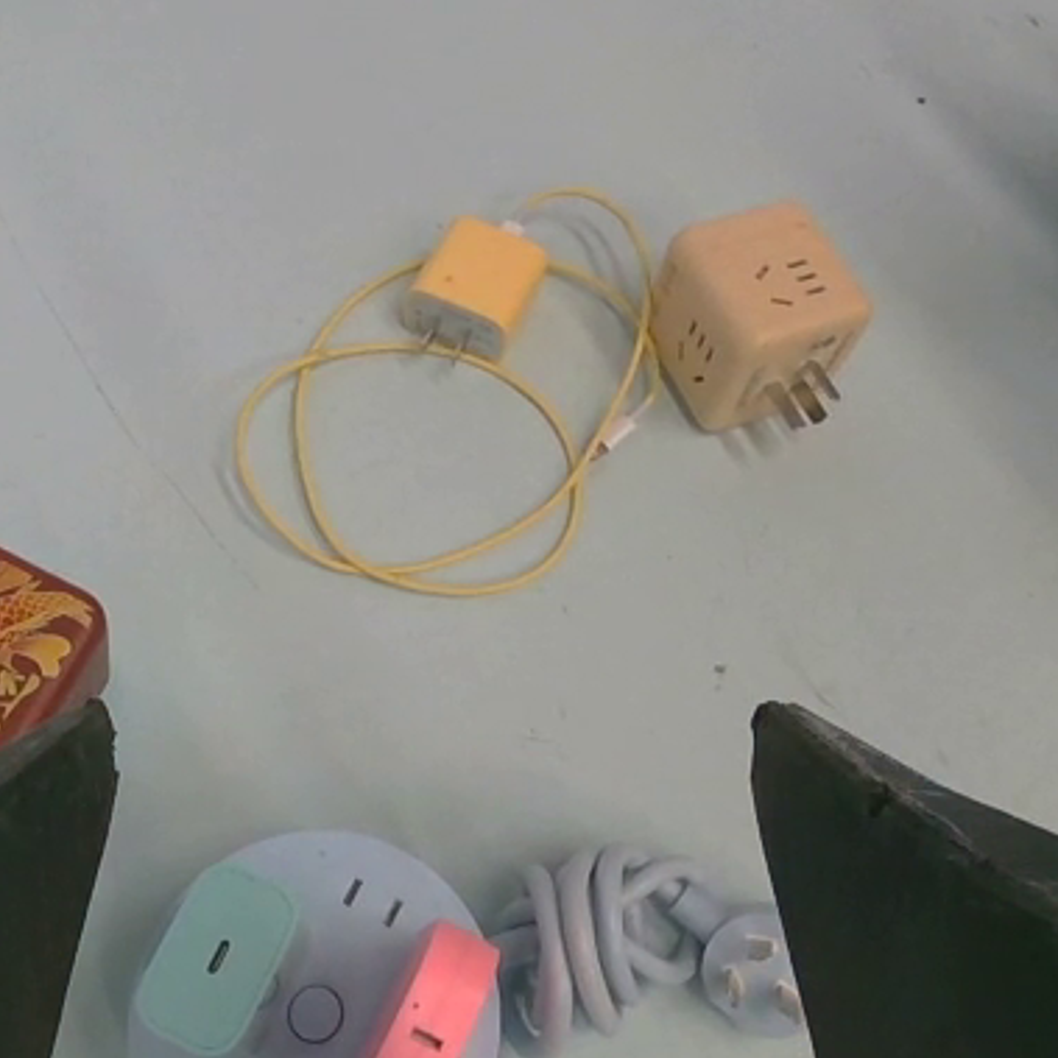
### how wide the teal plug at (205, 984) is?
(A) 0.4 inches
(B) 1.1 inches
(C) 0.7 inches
(B) 1.1 inches

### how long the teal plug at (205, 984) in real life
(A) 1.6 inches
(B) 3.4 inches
(A) 1.6 inches

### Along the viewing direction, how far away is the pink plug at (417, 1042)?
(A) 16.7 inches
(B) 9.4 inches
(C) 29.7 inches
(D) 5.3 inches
(B) 9.4 inches

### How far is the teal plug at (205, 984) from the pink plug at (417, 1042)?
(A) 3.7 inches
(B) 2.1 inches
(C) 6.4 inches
(B) 2.1 inches

